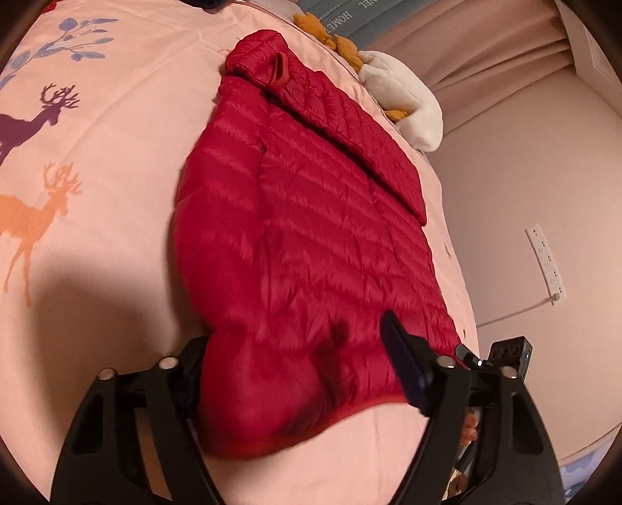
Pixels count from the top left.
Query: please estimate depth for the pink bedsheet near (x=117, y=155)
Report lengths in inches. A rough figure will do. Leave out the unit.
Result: 4
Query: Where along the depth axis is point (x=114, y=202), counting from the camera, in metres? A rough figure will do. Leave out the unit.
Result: 0.09
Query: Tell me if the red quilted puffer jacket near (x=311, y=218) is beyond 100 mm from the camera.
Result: Yes.
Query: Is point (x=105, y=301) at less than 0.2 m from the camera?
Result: Yes.
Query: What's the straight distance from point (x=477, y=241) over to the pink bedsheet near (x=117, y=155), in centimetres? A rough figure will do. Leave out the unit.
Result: 141
